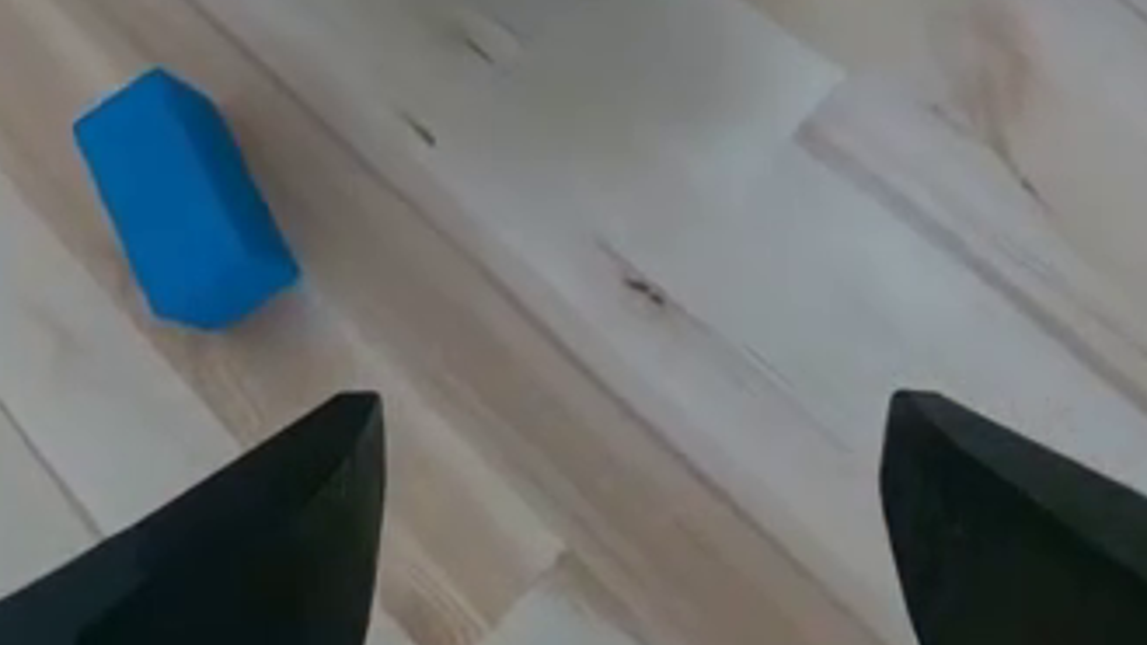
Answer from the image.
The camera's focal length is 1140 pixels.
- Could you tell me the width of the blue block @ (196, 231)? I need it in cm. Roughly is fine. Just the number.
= 4
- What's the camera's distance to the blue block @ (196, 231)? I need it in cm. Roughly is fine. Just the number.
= 28
